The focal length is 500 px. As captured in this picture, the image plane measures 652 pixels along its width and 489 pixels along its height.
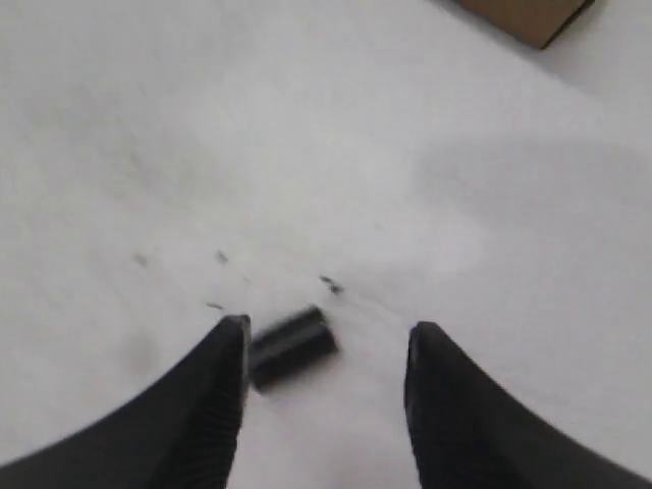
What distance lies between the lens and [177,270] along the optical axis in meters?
0.191

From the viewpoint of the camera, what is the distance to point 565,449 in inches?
2.65

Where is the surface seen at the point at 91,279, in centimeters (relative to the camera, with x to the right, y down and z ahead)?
(-9.0, 2.1, 19.0)

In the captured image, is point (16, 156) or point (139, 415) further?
point (16, 156)

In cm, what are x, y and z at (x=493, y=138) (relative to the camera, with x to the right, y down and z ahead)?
(6.6, -3.5, 20.2)

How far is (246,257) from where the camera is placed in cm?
19.2

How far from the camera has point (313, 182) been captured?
196 mm

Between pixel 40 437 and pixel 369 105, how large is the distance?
177 mm

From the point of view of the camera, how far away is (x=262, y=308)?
0.621 ft

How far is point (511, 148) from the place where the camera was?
202mm

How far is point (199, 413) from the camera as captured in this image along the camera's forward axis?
79mm

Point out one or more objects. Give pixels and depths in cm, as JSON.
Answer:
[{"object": "black sleeve", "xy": [292, 346], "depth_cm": 18.5}]

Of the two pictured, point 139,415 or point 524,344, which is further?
point 524,344

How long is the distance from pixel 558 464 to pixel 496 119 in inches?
6.39

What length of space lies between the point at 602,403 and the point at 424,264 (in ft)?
0.267

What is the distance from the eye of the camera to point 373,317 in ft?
0.622

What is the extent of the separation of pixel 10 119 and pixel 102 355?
0.319ft
